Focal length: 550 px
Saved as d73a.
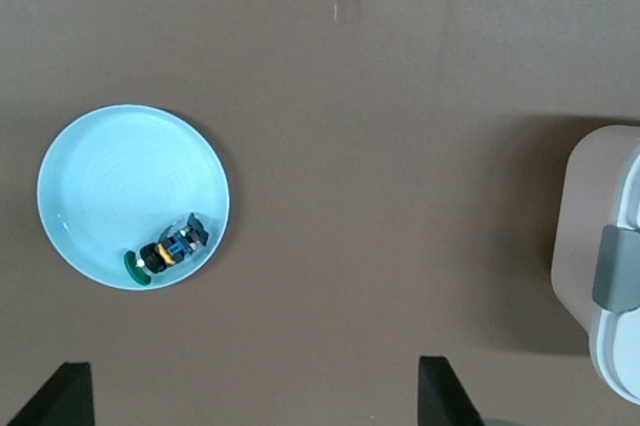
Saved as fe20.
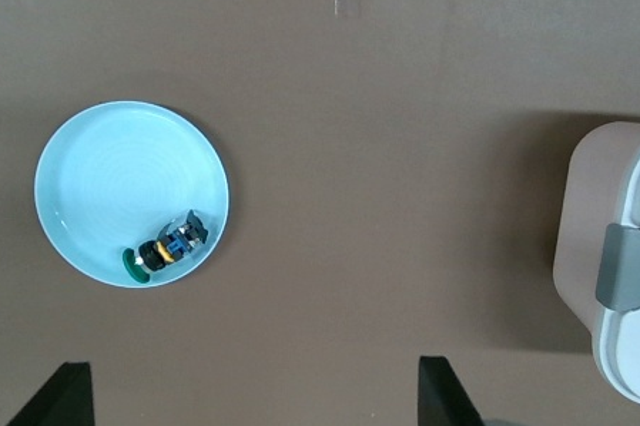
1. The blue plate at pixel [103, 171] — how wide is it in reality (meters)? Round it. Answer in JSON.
{"result_m": 0.19}
